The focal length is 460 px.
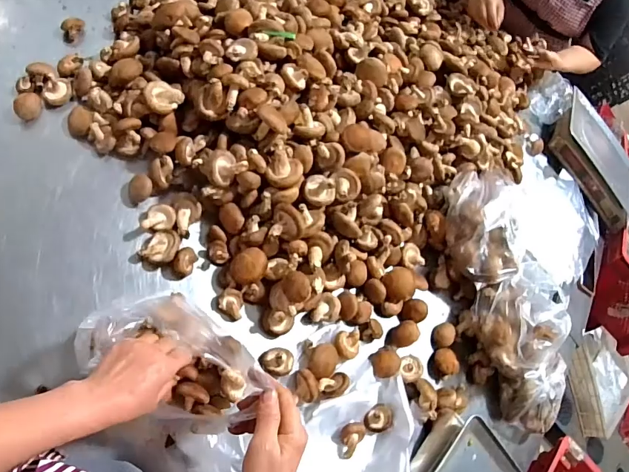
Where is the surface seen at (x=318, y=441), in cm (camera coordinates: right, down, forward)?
(1.7, 30.4, 63.8)

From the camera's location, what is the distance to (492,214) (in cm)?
75.7

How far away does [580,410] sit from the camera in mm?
1881

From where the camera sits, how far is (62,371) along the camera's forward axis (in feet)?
1.791

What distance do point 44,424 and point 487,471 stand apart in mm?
666

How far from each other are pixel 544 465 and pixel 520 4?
3.997 feet

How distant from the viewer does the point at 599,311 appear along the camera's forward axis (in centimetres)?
122.7

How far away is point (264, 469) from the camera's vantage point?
0.384 metres

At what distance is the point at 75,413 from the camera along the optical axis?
0.382m

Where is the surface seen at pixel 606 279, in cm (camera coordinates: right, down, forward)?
(87.7, 8.0, 113.7)

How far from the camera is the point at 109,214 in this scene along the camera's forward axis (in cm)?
63.6

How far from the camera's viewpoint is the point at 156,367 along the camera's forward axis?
459mm

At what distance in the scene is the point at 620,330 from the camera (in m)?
1.295

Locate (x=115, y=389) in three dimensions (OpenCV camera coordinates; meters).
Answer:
(-0.204, 0.159, 0.423)

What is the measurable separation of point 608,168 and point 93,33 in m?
1.283
